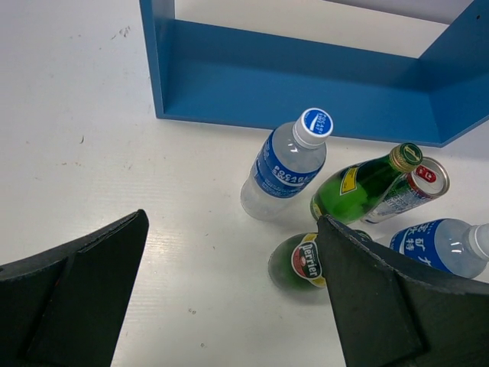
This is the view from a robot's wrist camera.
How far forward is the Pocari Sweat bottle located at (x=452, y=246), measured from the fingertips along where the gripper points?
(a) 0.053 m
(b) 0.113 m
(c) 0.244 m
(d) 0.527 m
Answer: a
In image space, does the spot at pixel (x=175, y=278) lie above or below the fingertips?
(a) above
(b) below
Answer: b
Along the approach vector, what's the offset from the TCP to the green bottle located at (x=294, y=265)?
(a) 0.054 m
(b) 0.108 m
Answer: a
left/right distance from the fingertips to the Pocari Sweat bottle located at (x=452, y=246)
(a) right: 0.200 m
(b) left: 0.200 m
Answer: a
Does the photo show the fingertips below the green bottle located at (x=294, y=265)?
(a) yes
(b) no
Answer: b
